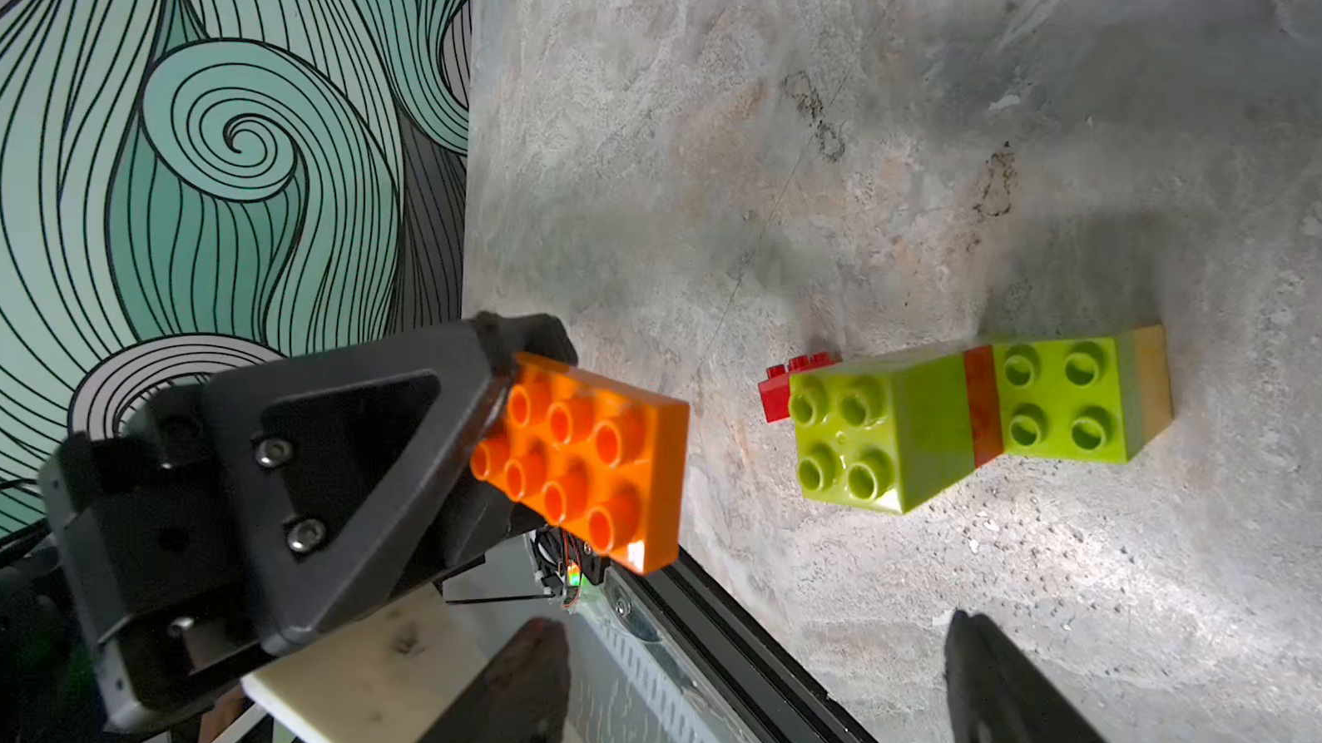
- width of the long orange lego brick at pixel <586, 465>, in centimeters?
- Approximately 3.2 cm.
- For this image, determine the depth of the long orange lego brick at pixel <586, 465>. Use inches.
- Approximately 4.6 in.
